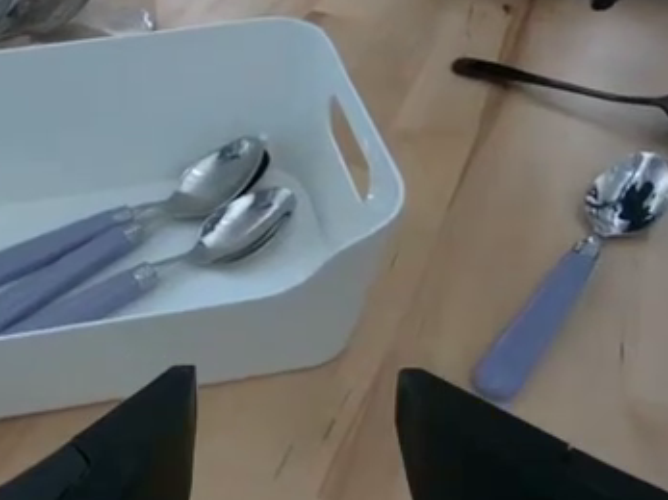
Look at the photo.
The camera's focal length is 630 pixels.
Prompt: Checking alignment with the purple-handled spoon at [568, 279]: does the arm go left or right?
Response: right

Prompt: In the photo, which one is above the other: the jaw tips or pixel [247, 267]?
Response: pixel [247, 267]

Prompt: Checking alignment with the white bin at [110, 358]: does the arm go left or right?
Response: left

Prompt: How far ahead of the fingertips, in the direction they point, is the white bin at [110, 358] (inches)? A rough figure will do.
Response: 4

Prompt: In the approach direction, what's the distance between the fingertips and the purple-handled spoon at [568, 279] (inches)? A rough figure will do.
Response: 6

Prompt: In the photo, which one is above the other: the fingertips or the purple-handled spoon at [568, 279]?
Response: the purple-handled spoon at [568, 279]

